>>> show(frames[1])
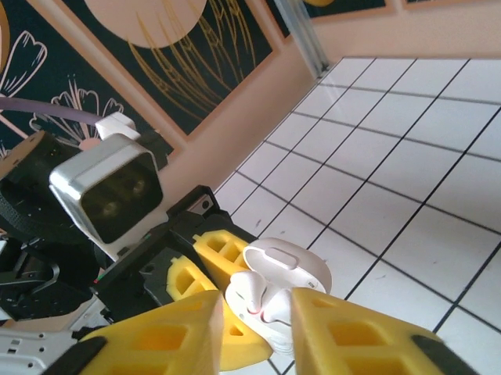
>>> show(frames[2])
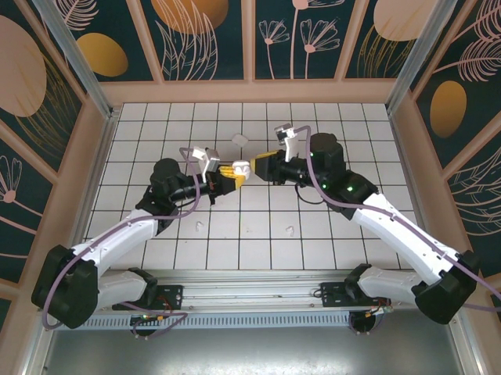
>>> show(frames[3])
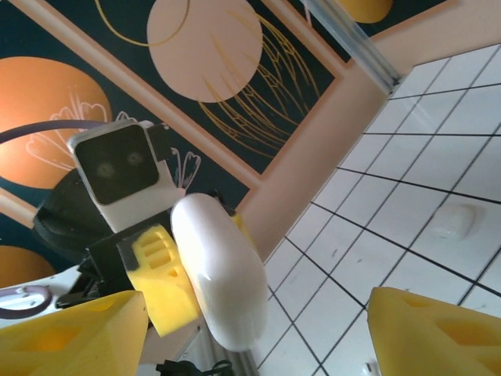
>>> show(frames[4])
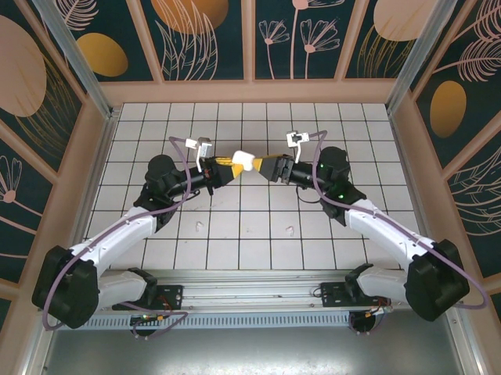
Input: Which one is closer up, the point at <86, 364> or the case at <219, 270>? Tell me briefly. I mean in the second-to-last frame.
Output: The point at <86, 364>, I think.
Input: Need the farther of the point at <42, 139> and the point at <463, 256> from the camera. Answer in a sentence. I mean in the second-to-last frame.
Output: The more distant is the point at <42, 139>.
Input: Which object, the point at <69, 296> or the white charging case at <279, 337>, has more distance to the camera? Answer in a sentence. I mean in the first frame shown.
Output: The point at <69, 296> is the farther one.
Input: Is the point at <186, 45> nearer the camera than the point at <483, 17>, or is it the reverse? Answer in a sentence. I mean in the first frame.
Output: That would be the point at <483, 17>.
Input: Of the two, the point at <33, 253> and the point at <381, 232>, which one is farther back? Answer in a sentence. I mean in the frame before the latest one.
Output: The farther one is the point at <33, 253>.
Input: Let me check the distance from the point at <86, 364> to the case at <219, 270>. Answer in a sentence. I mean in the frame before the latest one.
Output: It comes to 4.5 cm.
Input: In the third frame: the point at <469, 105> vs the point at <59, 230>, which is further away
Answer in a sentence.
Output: The point at <469, 105> lies farther out.
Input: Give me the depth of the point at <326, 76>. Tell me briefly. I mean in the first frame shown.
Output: Close to 77.1 cm.
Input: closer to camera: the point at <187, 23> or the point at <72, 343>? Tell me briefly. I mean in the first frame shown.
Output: the point at <72, 343>
